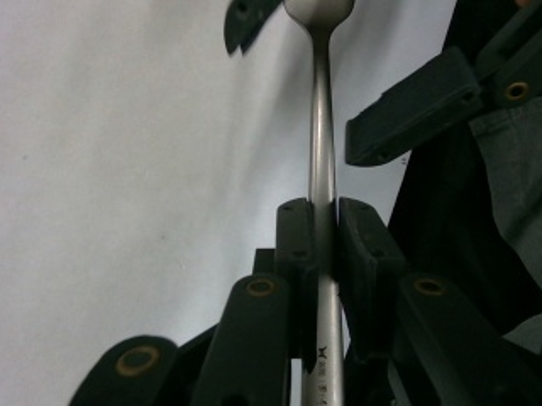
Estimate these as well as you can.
Camera-wise, pixel column 41, row 234 or pixel column 517, row 131, which is closer? pixel column 41, row 234
Is pixel column 346, row 234 in excess of 47 millimeters from the lens? Write 1 for yes and 0 for no. 1
How far back is pixel column 154, row 159 relative to pixel column 332, row 345, as seen by the camera, in millimetres? ~60 millimeters
How far is pixel column 222, row 132 from where the picture was taken, in millimetres? ~151 millimeters
Estimate how far from the lens pixel column 7, row 149 is. In millimetres, please. ~139 millimeters
what is distance between pixel column 7, row 149 and pixel column 332, row 345
In millimetres, please. ~133 millimeters
